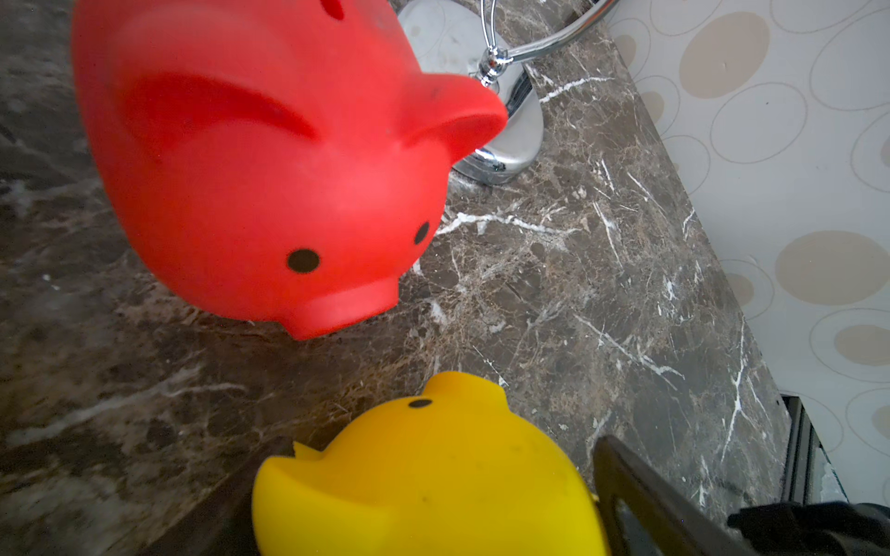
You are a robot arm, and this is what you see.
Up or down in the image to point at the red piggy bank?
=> up
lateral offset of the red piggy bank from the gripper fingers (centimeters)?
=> 3.6 cm left
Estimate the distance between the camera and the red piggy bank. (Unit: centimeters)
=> 6.3 cm
